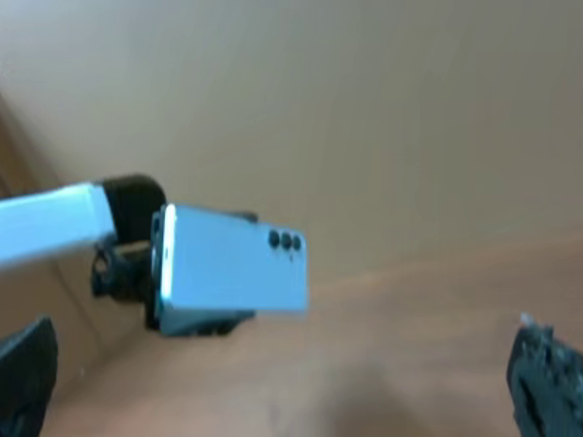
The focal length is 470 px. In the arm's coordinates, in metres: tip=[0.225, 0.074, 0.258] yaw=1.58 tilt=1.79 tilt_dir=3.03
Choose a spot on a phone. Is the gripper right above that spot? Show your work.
Phone: pixel (229, 258)
Spot straight below the gripper: below the image
Offset right in the image: about -0.070 m
Offset up in the image: about 0.240 m
Image right, in the arm's axes = (cos(yaw), sin(yaw)) = (cos(1.58), sin(1.58)) = (-0.009, 1.000)
Image up, in the arm's axes = (-sin(yaw), cos(yaw)) = (-1.000, -0.009)
Move = offset right * image right + offset up * image up = -0.070 * (-0.009, 1.000) + 0.240 * (-1.000, -0.009) = (-0.239, -0.072) m
Goal = tip + move = (0.225, 0.074) + (-0.239, -0.072) = (-0.014, 0.002) m
Length of the move = sqrt((-0.239)^2 + (-0.072)^2) = 0.250 m
Lined up (within 0.02 m)? 0.250 >= 0.02, so no
